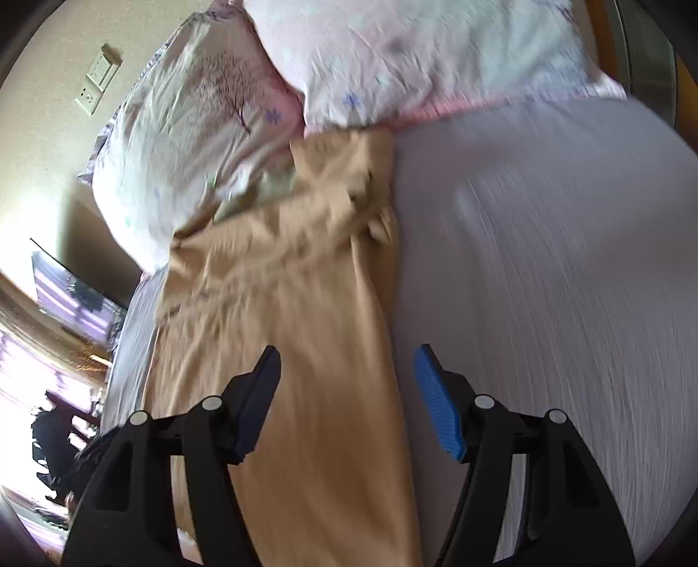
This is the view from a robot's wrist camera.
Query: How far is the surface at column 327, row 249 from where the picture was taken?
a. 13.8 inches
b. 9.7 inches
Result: b
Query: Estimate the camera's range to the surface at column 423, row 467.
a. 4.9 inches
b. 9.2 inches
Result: a
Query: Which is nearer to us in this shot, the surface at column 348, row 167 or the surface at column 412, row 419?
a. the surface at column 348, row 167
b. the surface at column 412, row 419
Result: b
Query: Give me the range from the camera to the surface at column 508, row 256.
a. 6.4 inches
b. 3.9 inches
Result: a
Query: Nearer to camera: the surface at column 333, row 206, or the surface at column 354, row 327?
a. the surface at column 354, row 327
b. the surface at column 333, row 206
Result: a
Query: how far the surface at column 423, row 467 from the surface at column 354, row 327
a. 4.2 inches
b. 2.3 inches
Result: a
